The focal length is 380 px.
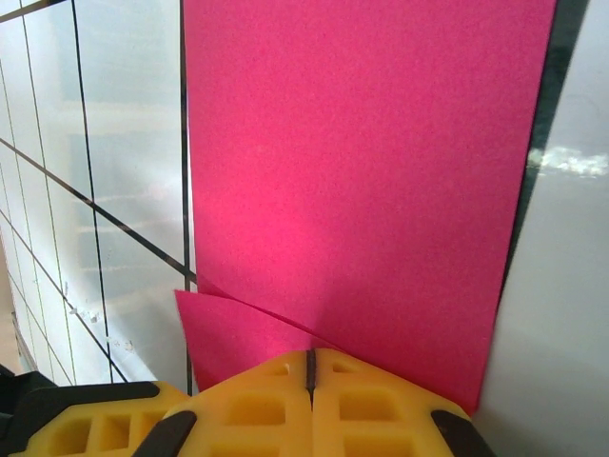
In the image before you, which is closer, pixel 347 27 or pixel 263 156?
pixel 347 27

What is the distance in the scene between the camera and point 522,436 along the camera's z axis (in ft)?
0.206

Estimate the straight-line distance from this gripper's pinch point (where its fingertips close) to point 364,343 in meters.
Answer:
0.018

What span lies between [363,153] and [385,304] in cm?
3.1

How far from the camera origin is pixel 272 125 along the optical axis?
9.2cm

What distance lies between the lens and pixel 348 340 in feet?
0.285

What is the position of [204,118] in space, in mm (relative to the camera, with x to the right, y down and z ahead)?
(-30, -34, 111)

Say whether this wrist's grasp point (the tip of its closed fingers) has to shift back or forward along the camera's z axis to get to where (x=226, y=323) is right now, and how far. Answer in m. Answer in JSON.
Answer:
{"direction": "forward", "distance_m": 0.030}

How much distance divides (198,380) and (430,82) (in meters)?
0.134

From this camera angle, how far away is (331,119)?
0.258 feet

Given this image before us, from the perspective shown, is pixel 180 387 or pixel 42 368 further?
pixel 42 368

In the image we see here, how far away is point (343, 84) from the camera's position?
7.5 centimetres

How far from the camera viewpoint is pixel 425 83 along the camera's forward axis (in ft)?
0.206

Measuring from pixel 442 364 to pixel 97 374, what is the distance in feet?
0.896

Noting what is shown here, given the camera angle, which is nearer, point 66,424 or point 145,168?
point 66,424

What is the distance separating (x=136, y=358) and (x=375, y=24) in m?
0.196

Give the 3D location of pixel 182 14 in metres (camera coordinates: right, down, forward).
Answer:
(-0.036, -0.065, 0.111)

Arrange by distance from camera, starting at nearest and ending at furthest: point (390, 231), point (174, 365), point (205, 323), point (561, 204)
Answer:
point (561, 204) → point (390, 231) → point (205, 323) → point (174, 365)

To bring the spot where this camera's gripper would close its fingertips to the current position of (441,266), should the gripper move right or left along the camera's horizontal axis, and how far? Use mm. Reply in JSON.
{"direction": "right", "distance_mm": 22}

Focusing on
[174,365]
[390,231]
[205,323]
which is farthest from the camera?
[174,365]

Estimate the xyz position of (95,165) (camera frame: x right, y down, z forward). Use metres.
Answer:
(-0.105, -0.034, 0.189)

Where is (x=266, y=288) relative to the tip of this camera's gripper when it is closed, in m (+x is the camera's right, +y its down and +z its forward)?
(-0.012, -0.019, 0.012)

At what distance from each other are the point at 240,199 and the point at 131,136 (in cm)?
7.4

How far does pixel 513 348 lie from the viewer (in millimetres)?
61

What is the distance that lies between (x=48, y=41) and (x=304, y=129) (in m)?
0.205

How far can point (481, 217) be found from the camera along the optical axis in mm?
61

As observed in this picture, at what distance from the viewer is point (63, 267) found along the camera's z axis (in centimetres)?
28.2
